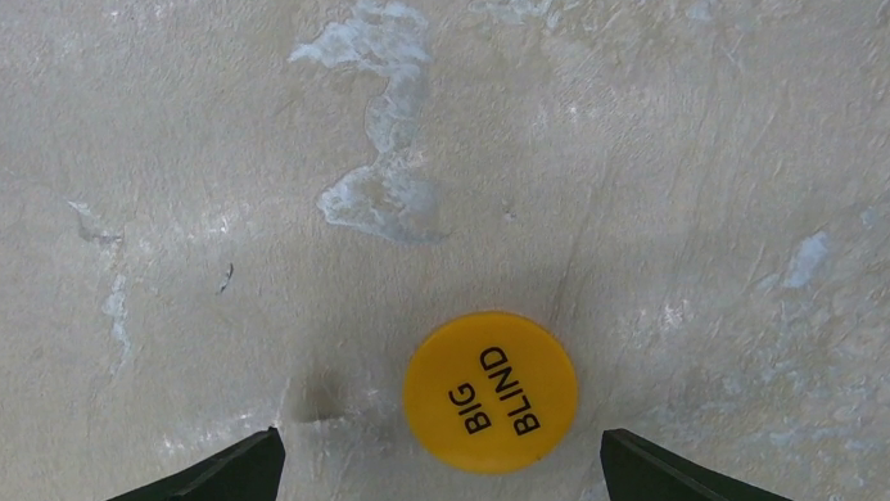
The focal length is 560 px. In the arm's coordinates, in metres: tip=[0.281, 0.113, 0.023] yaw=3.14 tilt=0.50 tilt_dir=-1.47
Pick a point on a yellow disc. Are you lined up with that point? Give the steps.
Yellow disc: at (491, 378)
Where the gripper would land: (444, 417)
Gap right in the image ≈ 0.013 m
Gap up in the image ≈ 0.013 m
Image right, in the arm's axes = (cos(yaw), sin(yaw)) = (cos(3.14), sin(3.14)) = (-1.000, 0.002)
Image up, in the arm's axes = (-sin(yaw), cos(yaw)) = (-0.002, -1.000)
Move = gap right × image right + gap up × image up = 0.013 × (-1.000, 0.002) + 0.013 × (-0.002, -1.000) = (-0.013, -0.013) m
Target = tip + move = (0.281, 0.113) + (-0.013, -0.013) = (0.268, 0.100) m
Length of the move = √((-0.013)² + (-0.013)²) = 0.018 m
Lined up (within 0.02 m)? 0.018 < 0.02, so yes
